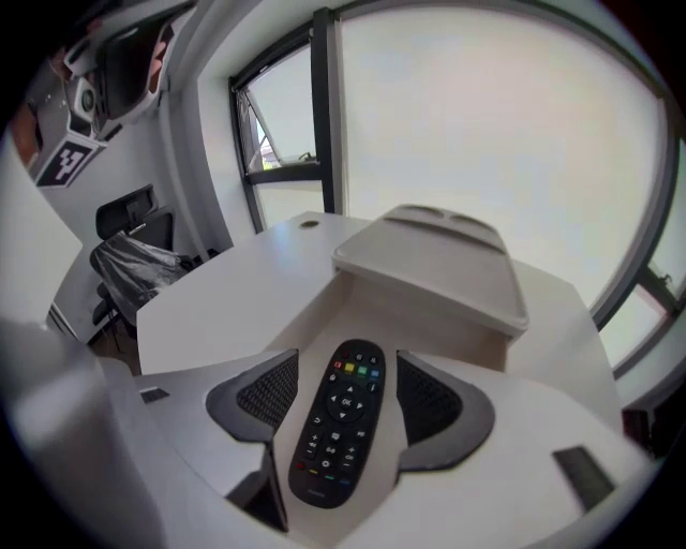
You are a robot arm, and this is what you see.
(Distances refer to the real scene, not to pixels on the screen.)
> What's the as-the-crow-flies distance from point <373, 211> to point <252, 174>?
104.5 centimeters.
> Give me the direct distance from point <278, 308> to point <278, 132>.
145.6 centimeters.
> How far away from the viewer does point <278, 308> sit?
22.4 centimeters.
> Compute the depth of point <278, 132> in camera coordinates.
98.6 centimeters.
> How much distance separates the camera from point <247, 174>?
113.2 centimeters.
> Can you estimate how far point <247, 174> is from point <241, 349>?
151.5 centimeters.
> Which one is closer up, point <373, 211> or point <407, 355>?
Point <407, 355>.
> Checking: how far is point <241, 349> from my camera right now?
17.3 centimeters.
